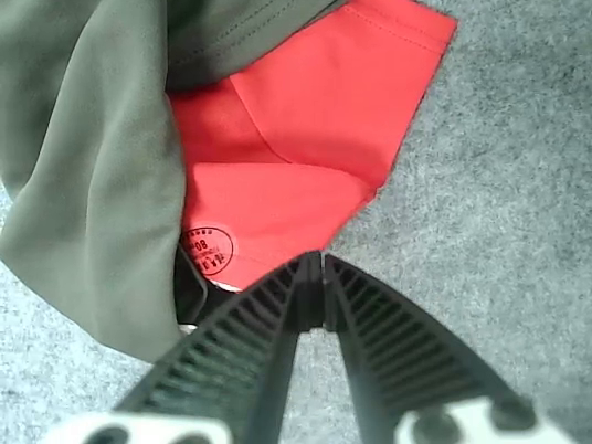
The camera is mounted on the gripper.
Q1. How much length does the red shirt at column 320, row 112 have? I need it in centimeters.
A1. 13.4 centimeters

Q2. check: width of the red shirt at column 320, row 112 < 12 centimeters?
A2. yes

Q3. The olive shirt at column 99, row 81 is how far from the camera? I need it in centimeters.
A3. 20.2 centimeters

